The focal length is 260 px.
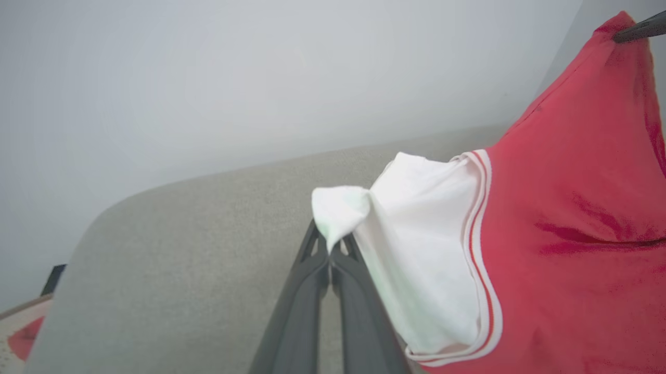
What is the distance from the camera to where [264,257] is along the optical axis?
277 millimetres

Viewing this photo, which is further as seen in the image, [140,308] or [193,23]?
[193,23]

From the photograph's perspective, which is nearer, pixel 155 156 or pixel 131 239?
pixel 131 239

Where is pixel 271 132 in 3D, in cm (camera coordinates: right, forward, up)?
(-12.5, 53.2, 9.8)

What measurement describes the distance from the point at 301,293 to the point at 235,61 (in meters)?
0.45

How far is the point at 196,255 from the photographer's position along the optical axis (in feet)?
0.95

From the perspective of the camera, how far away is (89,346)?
231mm

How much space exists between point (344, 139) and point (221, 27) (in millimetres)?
320

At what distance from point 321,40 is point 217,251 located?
36.1 cm

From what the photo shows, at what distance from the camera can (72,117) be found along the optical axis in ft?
1.36

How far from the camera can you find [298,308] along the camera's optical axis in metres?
0.06

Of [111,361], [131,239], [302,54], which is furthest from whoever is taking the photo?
[302,54]

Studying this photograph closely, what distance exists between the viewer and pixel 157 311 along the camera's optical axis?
0.25 meters

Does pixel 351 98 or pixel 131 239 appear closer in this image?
pixel 131 239

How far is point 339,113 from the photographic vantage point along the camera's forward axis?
21.11 inches

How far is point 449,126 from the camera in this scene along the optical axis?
2.072ft

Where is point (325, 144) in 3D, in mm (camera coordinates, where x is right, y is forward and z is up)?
(-13, 588, 81)

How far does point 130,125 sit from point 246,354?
44.8cm

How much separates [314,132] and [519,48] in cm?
46.4

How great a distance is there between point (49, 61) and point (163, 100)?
0.16 metres

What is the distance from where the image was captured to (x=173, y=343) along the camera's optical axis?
0.23 meters

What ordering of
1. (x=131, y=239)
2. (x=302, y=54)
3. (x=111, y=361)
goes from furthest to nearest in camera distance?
(x=302, y=54)
(x=131, y=239)
(x=111, y=361)

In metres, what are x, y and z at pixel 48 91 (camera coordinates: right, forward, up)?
(-0.445, 0.378, 0.140)
